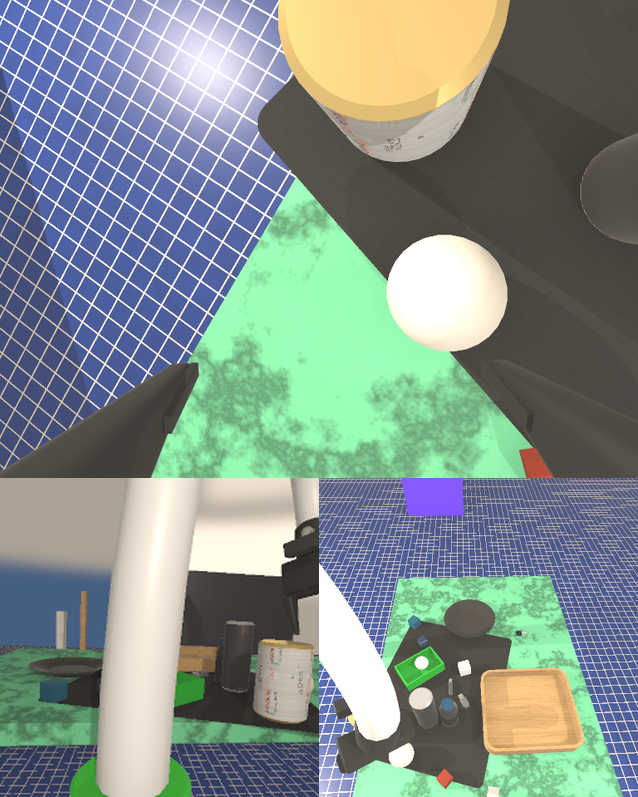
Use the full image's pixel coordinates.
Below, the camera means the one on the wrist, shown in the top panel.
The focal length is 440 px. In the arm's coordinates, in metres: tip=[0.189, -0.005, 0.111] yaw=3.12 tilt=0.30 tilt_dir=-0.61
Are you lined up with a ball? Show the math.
Ball: at (446, 293)
Going straight down, the gripper lands at: (379, 295)
Error right in the image ≈ 0.034 m
Error up in the image ≈ 0.012 m
Image right, in the arm's axes = (cos(yaw), sin(yaw)) = (cos(3.12), sin(3.12)) = (-1.000, 0.022)
Image up, in the arm's axes = (-sin(yaw), cos(yaw)) = (-0.022, -1.000)
Move = error right × image right + error up × image up = 0.034 × (-1.000, 0.022) + 0.012 × (-0.022, -1.000) = (-0.034, -0.011) m
Goal = tip + move = (0.189, -0.005) + (-0.034, -0.011) = (0.155, -0.016) m
Distance to move = √((-0.034)² + (-0.011)²) = 0.036 m
Lined up (within 0.02 m)? 0.036 ≥ 0.02, so no
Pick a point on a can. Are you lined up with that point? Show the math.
Can: at (393, 66)
Going straight down, the gripper lands at: (379, 295)
Error right in the image ≈ 0.014 m
Error up in the image ≈ 0.091 m
Image right, in the arm's axes = (cos(yaw), sin(yaw)) = (cos(3.12), sin(3.12)) = (-1.000, 0.022)
Image up, in the arm's axes = (-sin(yaw), cos(yaw)) = (-0.022, -1.000)
Move = error right × image right + error up × image up = 0.014 × (-1.000, 0.022) + 0.091 × (-0.022, -1.000) = (-0.016, -0.091) m
Goal = tip + move = (0.189, -0.005) + (-0.016, -0.091) = (0.173, -0.096) m
Distance to move = √((-0.016)² + (-0.091)²) = 0.092 m
Lined up (within 0.02 m)? 0.092 ≥ 0.02, so no
